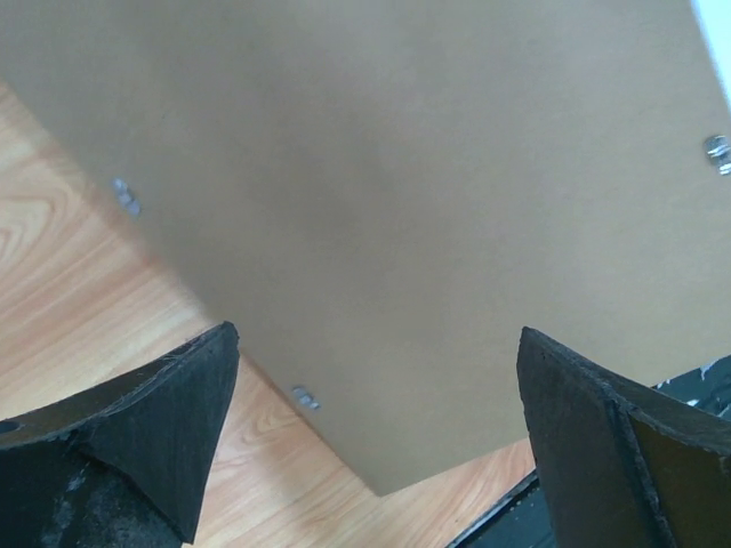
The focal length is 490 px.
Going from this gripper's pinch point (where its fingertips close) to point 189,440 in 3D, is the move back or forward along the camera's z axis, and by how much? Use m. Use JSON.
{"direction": "back", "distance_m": 0.038}

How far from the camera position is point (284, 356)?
0.324 m

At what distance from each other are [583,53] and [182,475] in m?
0.229

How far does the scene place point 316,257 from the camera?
285 mm

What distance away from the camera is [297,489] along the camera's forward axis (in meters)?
0.364

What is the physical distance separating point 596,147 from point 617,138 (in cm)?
1.0

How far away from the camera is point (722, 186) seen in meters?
0.237

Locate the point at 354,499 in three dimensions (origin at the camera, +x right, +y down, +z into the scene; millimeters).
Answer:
(-8, 172, 374)

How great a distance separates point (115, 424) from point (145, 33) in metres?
0.228

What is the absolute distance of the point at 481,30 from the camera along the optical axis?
0.725 feet

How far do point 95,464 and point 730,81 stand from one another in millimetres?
566

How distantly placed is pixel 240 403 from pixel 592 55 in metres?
0.304

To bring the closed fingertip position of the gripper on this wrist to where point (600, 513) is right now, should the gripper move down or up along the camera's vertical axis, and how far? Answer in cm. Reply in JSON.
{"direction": "down", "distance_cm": 2.7}

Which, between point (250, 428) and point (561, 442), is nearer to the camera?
point (561, 442)

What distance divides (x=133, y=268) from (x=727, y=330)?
37.2 cm

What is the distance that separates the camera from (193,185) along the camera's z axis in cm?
27.7

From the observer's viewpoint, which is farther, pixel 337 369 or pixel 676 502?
pixel 337 369

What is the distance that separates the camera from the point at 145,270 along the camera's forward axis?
0.343 m

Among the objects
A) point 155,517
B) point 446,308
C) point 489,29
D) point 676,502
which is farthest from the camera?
point 446,308

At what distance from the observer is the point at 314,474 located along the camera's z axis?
367mm

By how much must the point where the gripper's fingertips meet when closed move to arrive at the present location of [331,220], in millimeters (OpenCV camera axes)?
(-22, -48, 124)

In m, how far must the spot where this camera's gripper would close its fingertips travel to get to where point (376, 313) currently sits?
0.149

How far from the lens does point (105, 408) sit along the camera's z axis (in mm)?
84

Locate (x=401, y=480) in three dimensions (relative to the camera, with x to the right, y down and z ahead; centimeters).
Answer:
(2.7, 15.3, 36.3)

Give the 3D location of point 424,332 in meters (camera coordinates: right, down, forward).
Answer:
(0.036, 0.036, 0.299)

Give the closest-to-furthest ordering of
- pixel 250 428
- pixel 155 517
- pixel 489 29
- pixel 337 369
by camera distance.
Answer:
pixel 155 517, pixel 489 29, pixel 337 369, pixel 250 428

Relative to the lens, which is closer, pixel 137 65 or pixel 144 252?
pixel 137 65
